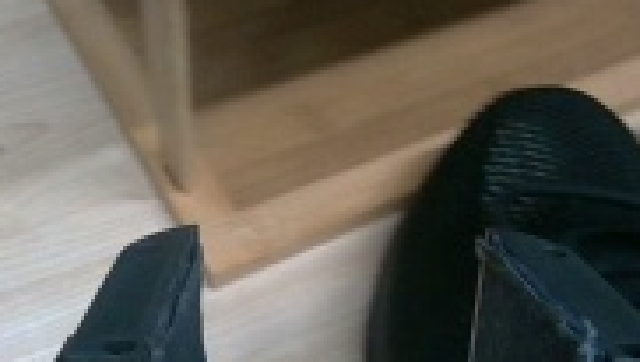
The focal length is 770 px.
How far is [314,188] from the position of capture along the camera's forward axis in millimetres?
288

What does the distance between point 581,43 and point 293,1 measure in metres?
0.133

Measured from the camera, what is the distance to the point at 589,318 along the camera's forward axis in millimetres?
82

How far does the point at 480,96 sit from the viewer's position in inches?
13.17

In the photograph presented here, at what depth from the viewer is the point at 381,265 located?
0.279 metres

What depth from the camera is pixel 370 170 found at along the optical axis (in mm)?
296

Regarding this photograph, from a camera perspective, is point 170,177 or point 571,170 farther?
point 170,177

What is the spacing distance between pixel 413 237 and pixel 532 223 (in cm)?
4.2

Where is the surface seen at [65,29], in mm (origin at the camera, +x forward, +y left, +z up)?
(346, 115, 67)

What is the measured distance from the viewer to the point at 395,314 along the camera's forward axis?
9.37 inches

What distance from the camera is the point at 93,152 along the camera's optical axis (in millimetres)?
303

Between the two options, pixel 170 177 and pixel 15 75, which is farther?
pixel 15 75

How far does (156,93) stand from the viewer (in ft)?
0.839

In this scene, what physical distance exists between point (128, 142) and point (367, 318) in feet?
0.396

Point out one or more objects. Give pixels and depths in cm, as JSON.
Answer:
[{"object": "rack leg", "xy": [163, 12], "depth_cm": 22.6}]

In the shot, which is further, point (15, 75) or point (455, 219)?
point (15, 75)

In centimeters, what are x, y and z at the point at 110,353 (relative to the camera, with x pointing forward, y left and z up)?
(7.6, 2.2, -1.8)

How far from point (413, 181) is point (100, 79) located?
136mm
